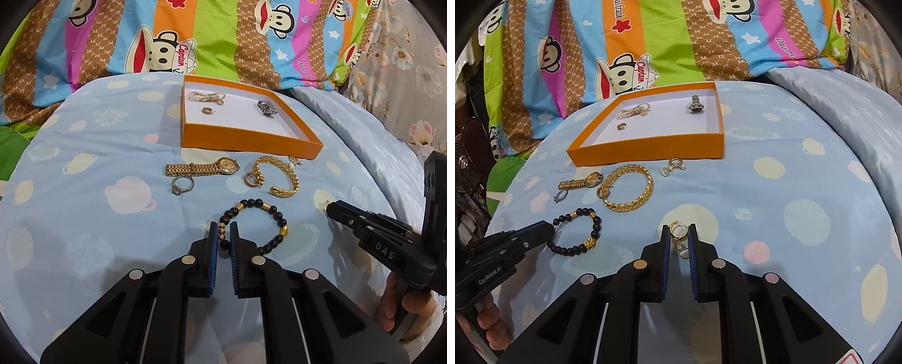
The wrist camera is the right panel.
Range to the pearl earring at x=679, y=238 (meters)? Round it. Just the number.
0.13

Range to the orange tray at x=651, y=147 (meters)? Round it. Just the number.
0.19

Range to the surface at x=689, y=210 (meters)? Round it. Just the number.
0.15

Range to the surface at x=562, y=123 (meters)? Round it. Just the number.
0.42

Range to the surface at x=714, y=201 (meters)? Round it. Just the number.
0.15

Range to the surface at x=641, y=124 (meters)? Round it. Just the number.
0.27

